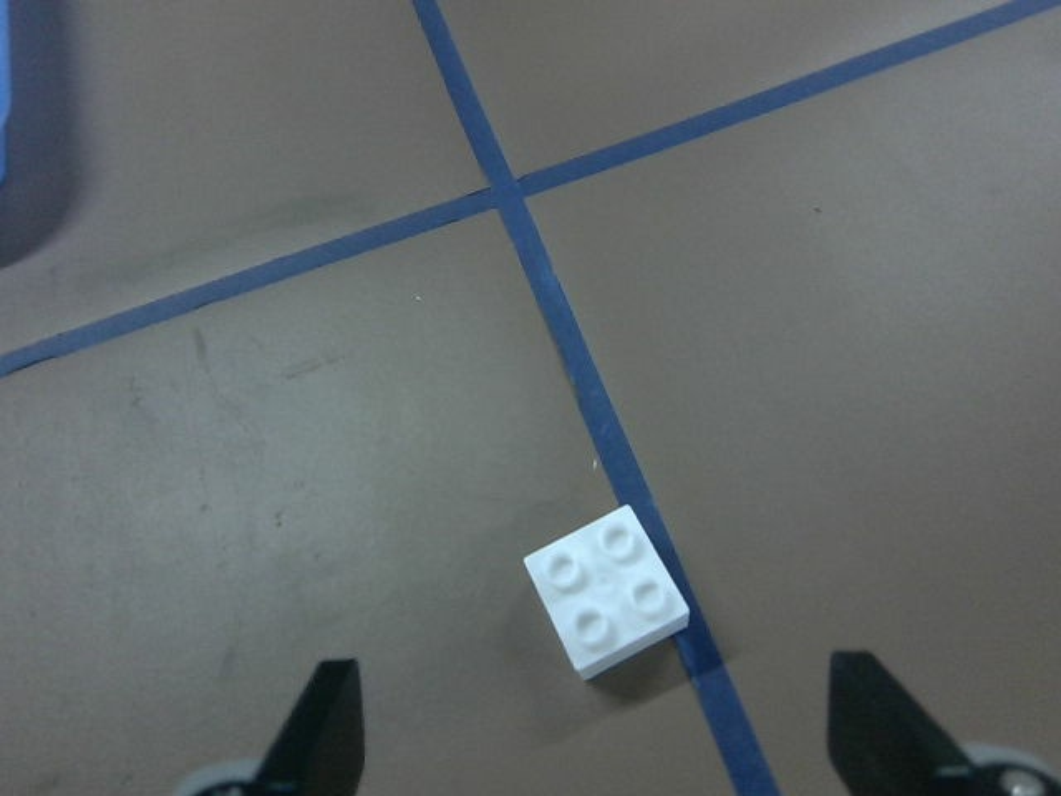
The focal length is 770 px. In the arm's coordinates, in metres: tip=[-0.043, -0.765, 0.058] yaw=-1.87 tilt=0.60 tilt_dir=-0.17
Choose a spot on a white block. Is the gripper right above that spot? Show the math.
White block: pixel (614, 601)
Spot straight below the gripper: (599, 708)
Offset right in the picture ≈ 0.006 m
Offset up in the picture ≈ 0.022 m
Picture right, in the arm's axes = (cos(yaw), sin(yaw)) = (cos(-1.87), sin(-1.87)) = (-0.295, -0.956)
Picture up, in the arm's axes = (-sin(yaw), cos(yaw)) = (0.956, -0.295)
Move = offset right · picture right + offset up · picture up = 0.006 · (-0.295, -0.956) + 0.022 · (0.956, -0.295) = (0.019, -0.012) m
New position = tip + move = (-0.043, -0.765) + (0.019, -0.012) = (-0.024, -0.777) m
Length of the move = √(0.019² + (-0.012)²) = 0.022 m
Lined up (within 0.02 m)? 0.022 ≥ 0.02, so no
